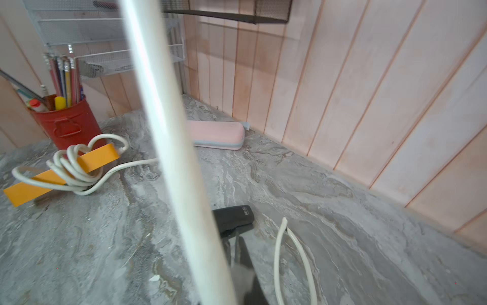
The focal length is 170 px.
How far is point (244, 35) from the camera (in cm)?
45.5
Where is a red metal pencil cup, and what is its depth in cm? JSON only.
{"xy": [70, 125], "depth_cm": 35.1}
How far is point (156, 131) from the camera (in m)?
0.069
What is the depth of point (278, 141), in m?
0.509
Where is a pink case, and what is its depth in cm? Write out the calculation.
Location: (213, 135)
Endpoints: (215, 148), (216, 121)
Size in the image = sqrt((216 - 215)^2 + (148 - 121)^2) = 27 px
True size: about 6.9 cm
Depth = focal length * true size / size in the image = 170 * 6.9 / 27 = 43.4 cm
